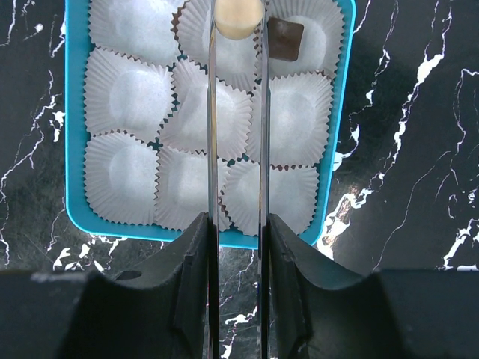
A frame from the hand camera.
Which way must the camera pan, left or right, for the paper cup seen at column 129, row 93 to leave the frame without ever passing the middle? Right.
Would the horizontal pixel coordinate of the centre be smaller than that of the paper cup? No.
